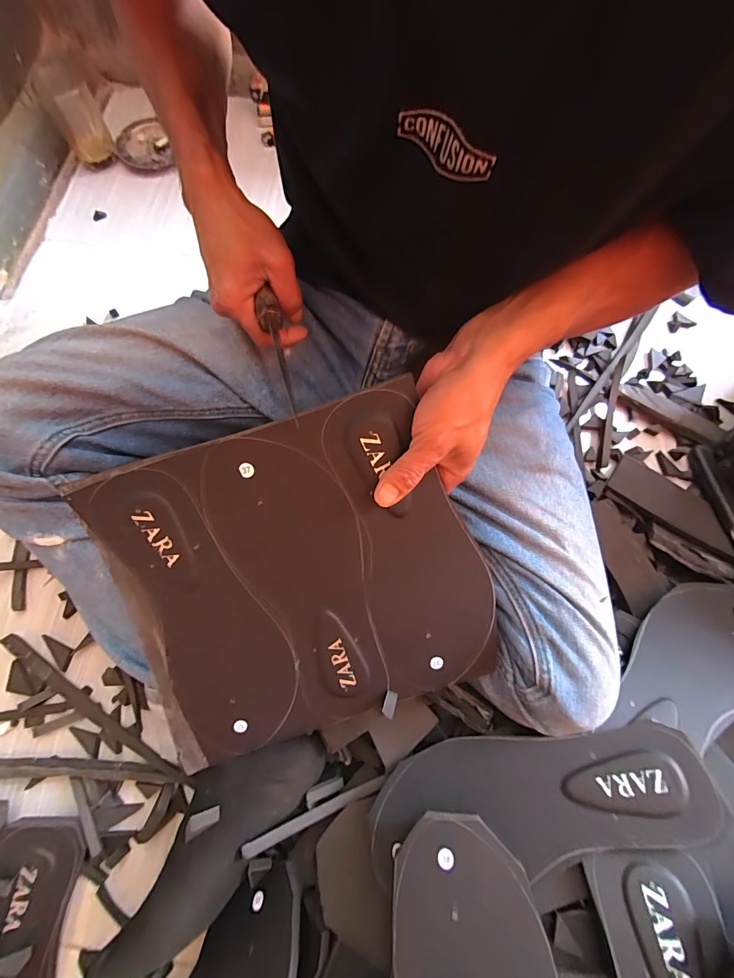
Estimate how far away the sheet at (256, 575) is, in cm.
29.4
